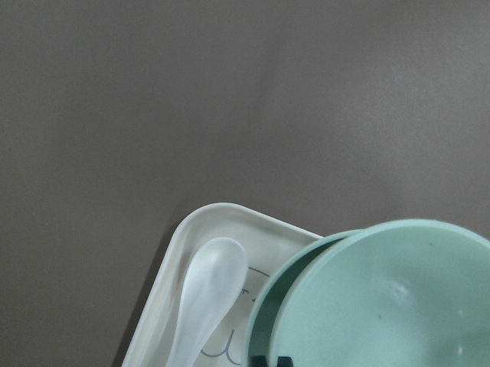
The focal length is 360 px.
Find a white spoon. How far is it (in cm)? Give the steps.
Position in the image: (217, 271)
Edges: (180, 296), (227, 312)
Size in the image = sqrt((227 - 180)**2 + (312 - 296)**2) = 50 px
Actual size ~ 3.1 cm
Distance from the camera = focal length * actual size / size in the image = 360 * 3.1 / 50 = 22.3 cm
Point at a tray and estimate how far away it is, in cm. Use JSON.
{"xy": [269, 240], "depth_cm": 23.9}
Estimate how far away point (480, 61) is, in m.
0.27
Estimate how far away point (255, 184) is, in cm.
24.5
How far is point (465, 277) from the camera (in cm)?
18.3
